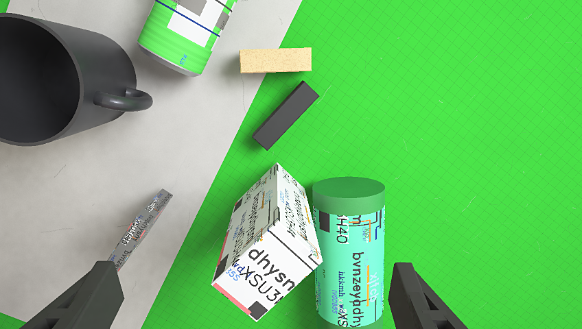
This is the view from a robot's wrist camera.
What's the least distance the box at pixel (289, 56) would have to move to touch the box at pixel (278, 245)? roughly 8.2 cm
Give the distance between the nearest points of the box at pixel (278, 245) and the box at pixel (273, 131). roughly 1.7 cm
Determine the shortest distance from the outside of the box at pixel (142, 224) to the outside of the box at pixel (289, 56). roughly 13.1 cm
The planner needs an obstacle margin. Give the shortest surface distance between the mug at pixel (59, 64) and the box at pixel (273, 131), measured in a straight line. roughly 8.4 cm
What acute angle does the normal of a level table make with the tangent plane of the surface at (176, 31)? roughly 86 deg
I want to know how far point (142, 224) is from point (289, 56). roughly 17.2 cm
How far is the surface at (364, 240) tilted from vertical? roughly 76 deg
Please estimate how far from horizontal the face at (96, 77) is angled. roughly 90 deg
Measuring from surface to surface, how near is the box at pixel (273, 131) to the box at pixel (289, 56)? roughly 0.8 cm
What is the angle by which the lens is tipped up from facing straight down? roughly 14 deg
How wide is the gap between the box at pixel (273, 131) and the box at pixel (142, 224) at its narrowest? roughly 9.5 cm
